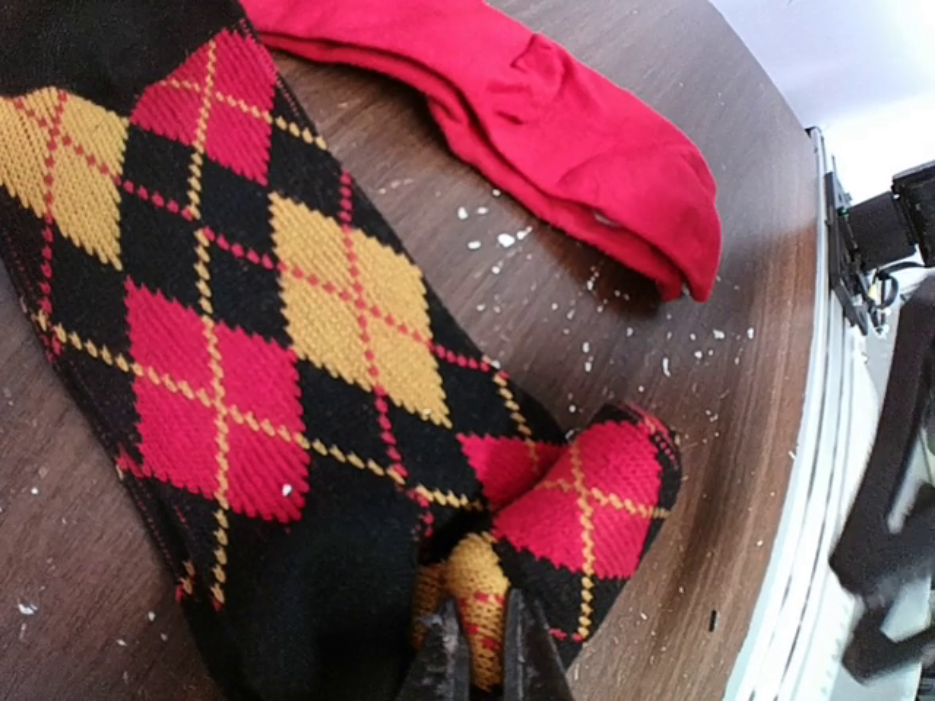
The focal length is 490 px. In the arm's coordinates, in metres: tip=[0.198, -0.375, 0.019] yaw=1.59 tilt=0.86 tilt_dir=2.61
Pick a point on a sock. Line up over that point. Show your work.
Sock: at (307, 430)
Spot straight below the gripper: (485, 615)
Offset right in the image ~ -0.036 m
Offset up in the image ~ 0.038 m
Image right, in the arm's axes = (cos(yaw), sin(yaw)) = (cos(1.59), sin(1.59)) = (-0.019, 1.000)
Image up, in the arm's axes = (-sin(yaw), cos(yaw)) = (-1.000, -0.019)
Move = offset right * image right + offset up * image up = -0.036 * (-0.019, 1.000) + 0.038 * (-1.000, -0.019) = (-0.037, -0.037) m
New position = tip + move = (0.198, -0.375) + (-0.037, -0.037) = (0.161, -0.412) m
Distance to move = sqrt((-0.037)**2 + (-0.037)**2) = 0.052 m
Lined up already (within 0.02 m)? 0.052 >= 0.02, so no
